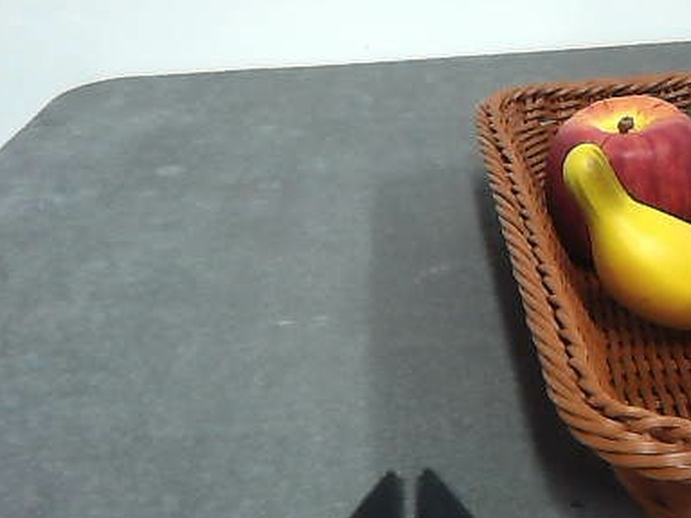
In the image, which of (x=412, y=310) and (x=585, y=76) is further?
(x=585, y=76)

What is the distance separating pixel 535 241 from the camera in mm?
302

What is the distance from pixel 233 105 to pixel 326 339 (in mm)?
338

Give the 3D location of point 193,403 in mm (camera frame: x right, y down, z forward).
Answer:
(-61, 59, 336)

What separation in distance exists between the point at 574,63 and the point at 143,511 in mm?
529

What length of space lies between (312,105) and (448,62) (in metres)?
0.140

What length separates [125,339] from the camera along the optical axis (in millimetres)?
382

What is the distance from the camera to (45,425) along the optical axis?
1.095 ft

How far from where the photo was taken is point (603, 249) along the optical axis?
29.2 cm

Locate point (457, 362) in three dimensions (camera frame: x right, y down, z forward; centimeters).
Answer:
(4.8, 4.4, 34.1)

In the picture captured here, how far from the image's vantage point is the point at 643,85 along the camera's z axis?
0.430 metres

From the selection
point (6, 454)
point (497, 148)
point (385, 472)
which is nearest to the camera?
point (385, 472)

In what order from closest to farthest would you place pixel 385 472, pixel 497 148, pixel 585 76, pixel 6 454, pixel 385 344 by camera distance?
pixel 385 472, pixel 6 454, pixel 385 344, pixel 497 148, pixel 585 76

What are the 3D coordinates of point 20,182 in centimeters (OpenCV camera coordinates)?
(-20.9, -4.9, 55.4)

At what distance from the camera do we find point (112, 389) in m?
0.350

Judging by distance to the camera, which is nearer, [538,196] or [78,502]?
[78,502]

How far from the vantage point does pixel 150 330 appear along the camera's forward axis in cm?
38.6

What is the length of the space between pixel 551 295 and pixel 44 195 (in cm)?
37.1

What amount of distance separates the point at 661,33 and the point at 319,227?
16.34 inches

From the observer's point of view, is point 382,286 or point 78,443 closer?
point 78,443

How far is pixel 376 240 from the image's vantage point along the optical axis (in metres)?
0.441

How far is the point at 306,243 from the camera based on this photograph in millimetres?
444

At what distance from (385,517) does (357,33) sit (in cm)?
64.2
